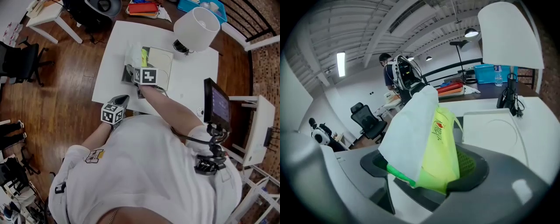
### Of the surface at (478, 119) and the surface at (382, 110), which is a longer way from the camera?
the surface at (382, 110)

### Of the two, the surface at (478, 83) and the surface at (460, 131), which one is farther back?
the surface at (478, 83)

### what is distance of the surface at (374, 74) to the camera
approx. 9.3 ft

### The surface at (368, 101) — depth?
approx. 8.9 ft

